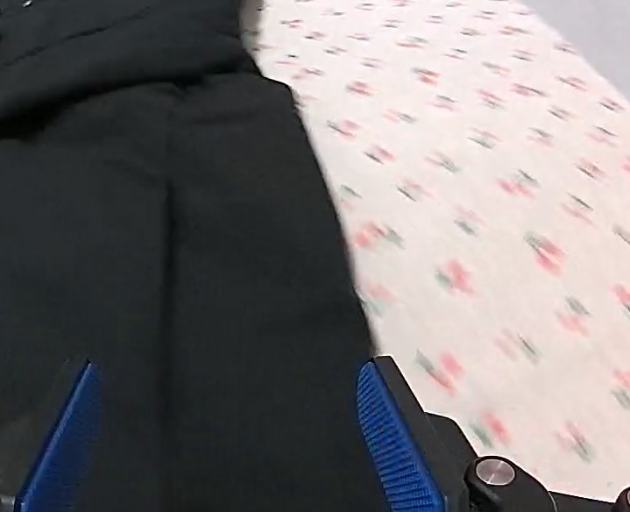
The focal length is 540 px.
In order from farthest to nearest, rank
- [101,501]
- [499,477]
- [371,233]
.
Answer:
[371,233] → [101,501] → [499,477]

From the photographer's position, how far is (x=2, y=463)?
71 mm

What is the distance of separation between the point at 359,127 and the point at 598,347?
180mm

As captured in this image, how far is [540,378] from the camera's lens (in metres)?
0.196

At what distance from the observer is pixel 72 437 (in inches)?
3.48

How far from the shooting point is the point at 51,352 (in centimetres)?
21.0

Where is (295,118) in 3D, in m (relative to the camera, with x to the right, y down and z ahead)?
(-0.010, -0.077, 0.293)

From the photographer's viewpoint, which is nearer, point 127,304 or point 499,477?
point 499,477

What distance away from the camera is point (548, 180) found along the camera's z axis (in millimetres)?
261

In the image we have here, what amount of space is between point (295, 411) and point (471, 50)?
0.927 ft

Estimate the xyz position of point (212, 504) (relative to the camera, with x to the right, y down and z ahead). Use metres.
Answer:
(-0.033, 0.087, 0.169)

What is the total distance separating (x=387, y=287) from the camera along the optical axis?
0.232 metres

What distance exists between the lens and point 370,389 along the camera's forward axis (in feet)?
0.371

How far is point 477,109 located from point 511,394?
181 millimetres

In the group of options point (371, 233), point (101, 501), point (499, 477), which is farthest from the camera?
point (371, 233)

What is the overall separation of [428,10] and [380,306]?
0.285 metres

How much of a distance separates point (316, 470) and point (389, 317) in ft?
0.240

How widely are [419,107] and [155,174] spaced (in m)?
0.161

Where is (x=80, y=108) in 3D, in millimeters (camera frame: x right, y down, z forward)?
(-151, -96, 313)

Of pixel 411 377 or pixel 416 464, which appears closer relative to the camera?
pixel 416 464

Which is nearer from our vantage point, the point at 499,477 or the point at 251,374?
the point at 499,477

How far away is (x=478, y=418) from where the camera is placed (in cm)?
19.0

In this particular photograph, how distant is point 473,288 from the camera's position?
0.742 feet
